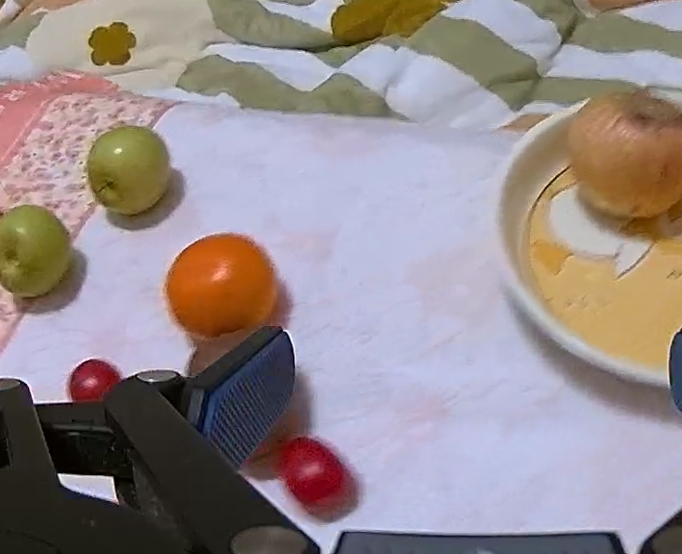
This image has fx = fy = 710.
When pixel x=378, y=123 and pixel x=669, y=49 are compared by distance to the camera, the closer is pixel x=378, y=123.
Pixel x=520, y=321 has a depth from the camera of 357 millimeters.
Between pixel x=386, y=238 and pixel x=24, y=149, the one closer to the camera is pixel x=386, y=238.
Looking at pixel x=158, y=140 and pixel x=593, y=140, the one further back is pixel x=158, y=140.
